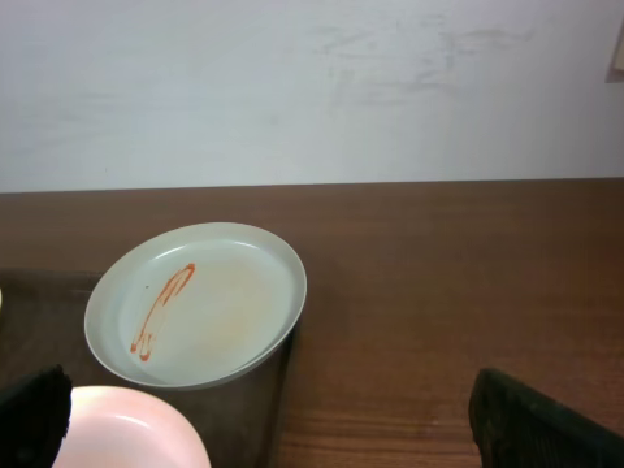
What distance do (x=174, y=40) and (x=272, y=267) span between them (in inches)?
13.18

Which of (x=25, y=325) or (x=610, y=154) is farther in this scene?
(x=610, y=154)

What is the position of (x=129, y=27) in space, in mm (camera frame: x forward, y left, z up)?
(518, 236, 266)

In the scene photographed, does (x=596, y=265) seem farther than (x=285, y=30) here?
No

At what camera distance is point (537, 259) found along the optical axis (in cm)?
43.6

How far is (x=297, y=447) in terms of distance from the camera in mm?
263

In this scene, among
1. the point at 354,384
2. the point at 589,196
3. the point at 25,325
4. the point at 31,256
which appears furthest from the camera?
the point at 589,196

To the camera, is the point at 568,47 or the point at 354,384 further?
the point at 568,47

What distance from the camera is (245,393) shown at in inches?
11.75

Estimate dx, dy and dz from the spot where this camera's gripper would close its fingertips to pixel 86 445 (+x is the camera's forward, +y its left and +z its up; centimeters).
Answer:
(16.2, 13.5, -10.2)

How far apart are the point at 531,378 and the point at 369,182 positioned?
0.361 m

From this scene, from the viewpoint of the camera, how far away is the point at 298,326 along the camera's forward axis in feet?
1.172

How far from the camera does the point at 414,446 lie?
0.265 m

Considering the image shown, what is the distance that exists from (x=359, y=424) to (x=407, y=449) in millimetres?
32

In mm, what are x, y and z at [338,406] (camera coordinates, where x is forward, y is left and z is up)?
(289, -17, -117)

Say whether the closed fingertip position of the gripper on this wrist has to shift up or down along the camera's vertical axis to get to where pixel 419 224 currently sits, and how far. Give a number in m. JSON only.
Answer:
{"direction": "up", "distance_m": 0.046}

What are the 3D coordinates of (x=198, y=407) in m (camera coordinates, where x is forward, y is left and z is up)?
(0.287, 0.080, -0.121)

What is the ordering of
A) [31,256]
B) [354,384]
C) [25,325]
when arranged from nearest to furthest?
[354,384], [25,325], [31,256]

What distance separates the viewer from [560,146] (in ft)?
1.915

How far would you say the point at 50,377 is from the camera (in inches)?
3.26

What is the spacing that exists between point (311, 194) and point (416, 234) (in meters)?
0.170

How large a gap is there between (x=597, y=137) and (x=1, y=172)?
2.831 ft

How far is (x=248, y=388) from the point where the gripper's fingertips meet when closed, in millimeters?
224

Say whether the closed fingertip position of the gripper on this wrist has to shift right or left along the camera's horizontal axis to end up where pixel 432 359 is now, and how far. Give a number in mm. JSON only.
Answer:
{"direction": "right", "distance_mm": 99}

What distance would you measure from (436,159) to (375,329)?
0.327 m

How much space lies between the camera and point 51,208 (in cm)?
58.1

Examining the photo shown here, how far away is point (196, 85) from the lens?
0.554 m
